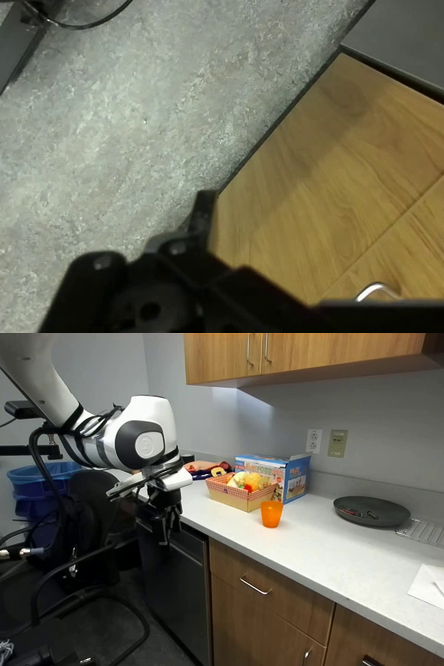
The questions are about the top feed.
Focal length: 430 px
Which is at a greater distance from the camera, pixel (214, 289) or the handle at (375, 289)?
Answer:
the handle at (375, 289)
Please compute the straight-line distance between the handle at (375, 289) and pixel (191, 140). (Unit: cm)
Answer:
approximately 80.5 cm
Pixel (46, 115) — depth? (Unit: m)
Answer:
approximately 1.139 m
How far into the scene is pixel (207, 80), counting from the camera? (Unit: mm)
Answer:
approximately 1103 mm
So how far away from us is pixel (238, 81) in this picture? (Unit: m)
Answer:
approximately 1.105 m
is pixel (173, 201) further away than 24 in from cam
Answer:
yes
